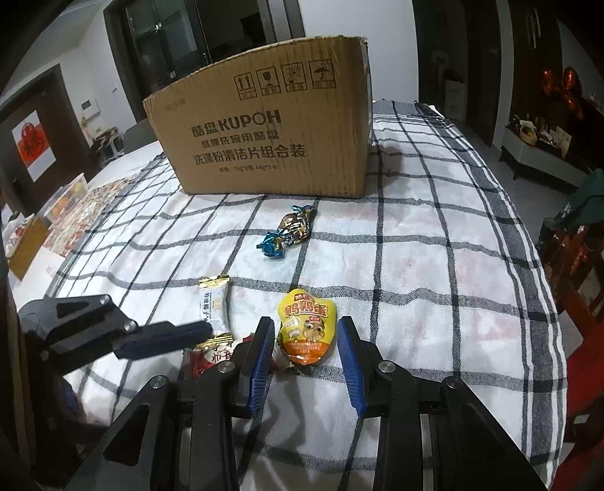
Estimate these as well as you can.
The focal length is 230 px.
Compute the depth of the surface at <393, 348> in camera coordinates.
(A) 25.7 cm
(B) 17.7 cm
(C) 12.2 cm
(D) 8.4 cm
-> (C) 12.2 cm
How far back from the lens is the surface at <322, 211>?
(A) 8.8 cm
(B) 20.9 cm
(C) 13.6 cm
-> (B) 20.9 cm
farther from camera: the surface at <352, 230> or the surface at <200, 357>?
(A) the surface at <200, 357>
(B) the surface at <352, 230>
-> (B) the surface at <352, 230>
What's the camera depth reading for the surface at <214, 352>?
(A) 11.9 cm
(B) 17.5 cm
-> (A) 11.9 cm
